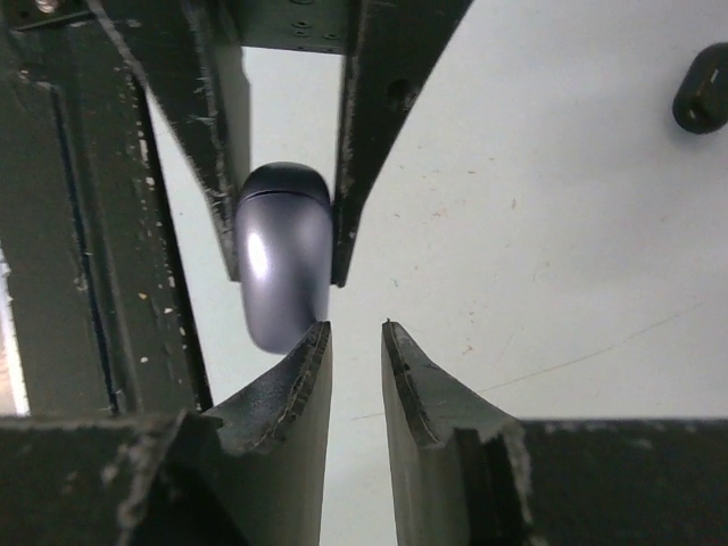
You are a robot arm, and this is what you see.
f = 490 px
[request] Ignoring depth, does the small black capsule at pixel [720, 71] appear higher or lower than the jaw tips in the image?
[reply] In the image, the small black capsule at pixel [720, 71] appears higher than the jaw tips.
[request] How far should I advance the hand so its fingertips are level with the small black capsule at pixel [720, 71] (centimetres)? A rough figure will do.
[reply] Close to 24 cm.
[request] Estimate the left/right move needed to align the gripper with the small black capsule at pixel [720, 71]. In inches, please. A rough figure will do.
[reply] It's 10 in right.
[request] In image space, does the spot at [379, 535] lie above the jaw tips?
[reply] No.
